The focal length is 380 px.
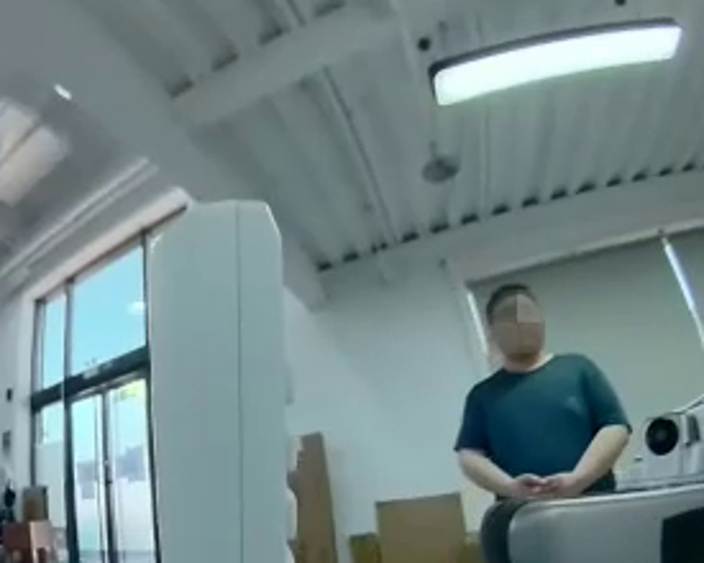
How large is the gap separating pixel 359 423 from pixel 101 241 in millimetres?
4253

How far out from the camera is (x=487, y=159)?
272.1 cm

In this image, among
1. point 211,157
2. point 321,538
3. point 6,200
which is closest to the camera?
point 211,157

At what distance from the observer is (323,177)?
256.9cm

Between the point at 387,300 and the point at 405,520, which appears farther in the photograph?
the point at 387,300

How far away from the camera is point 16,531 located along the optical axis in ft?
8.98

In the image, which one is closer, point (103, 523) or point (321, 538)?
point (321, 538)

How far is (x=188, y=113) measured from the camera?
173.1 cm

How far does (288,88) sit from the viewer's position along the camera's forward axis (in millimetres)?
1979

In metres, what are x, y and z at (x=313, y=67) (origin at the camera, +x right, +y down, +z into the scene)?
(-0.118, -0.925, 1.716)

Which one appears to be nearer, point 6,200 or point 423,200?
point 423,200

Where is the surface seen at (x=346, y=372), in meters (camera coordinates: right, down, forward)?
(-0.023, 0.704, 3.079)

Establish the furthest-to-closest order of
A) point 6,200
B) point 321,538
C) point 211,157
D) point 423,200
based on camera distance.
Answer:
point 6,200 > point 423,200 > point 321,538 > point 211,157

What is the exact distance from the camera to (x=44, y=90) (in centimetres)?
362.2

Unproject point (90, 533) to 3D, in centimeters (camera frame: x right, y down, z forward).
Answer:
(-293.0, 281.5, 309.9)

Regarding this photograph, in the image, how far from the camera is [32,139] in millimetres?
3887

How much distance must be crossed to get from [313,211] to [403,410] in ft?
5.14

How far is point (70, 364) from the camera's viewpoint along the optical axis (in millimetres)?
4217

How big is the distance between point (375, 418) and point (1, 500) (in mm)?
4828

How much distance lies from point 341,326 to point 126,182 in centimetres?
331.3

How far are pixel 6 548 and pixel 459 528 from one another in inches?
200.53

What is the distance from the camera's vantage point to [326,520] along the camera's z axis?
7.902 feet

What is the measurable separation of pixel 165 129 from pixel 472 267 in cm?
237.0
